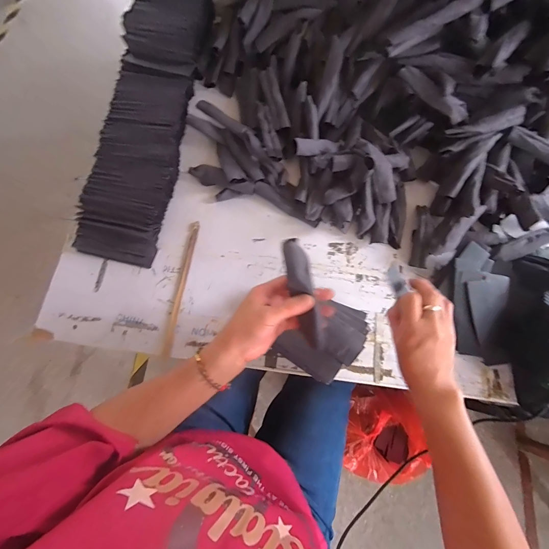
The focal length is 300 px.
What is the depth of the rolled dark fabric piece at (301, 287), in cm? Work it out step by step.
Edges: (289, 238), (317, 349)
Physical size ≈ 14.6 cm
Size in pixels = √((317 - 289)² + (349 - 238)²) = 114 px
Distance from the camera = focal length · physical size / size in pixels = 300 · 14.6 / 114 = 38.4 cm
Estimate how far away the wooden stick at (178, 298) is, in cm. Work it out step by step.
Edges: (195, 221), (164, 358)
Physical size ≈ 26.6 cm
Size in pixels = √((195 - 164)² + (358 - 221)²) = 140 px
Distance from the camera = focal length · physical size / size in pixels = 300 · 26.6 / 140 = 57.0 cm
